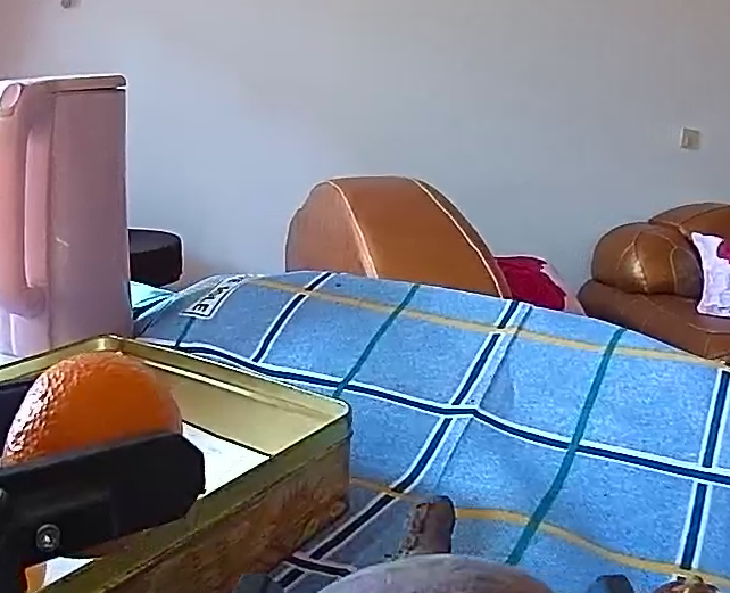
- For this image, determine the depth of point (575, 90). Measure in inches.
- 103.3 in
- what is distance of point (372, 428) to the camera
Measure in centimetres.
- 41.2 cm
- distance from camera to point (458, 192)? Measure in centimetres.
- 266.4 cm
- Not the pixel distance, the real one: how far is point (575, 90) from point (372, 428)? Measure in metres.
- 2.531 m
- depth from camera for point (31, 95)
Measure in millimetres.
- 427 mm
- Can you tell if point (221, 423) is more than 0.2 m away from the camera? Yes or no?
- yes
